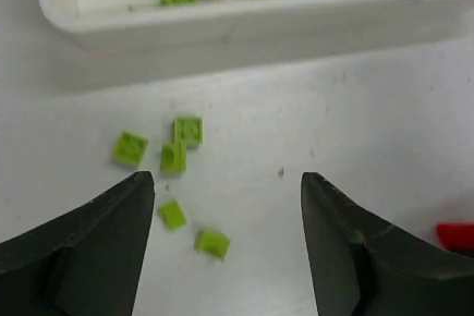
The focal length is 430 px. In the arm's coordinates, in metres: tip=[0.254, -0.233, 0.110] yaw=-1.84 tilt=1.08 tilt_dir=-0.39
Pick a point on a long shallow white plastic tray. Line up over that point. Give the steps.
Long shallow white plastic tray: pixel (226, 20)
Spot straight below the gripper: (199, 194)
Error right in the image ≈ 0.006 m
Error up in the image ≈ 0.085 m
Image right, in the arm's axes = (cos(yaw), sin(yaw)) = (cos(-1.84), sin(-1.84)) = (-0.266, -0.964)
Image up, in the arm's axes = (-sin(yaw), cos(yaw)) = (0.964, -0.266)
Move = error right * image right + error up * image up = 0.006 * (-0.266, -0.964) + 0.085 * (0.964, -0.266) = (0.080, -0.028) m
New position = tip + move = (0.254, -0.233) + (0.080, -0.028) = (0.334, -0.261) m
Distance to move = sqrt(0.080^2 + (-0.028)^2) = 0.085 m
Lined up to begin with (within 0.02 m)? 0.085 >= 0.02, so no
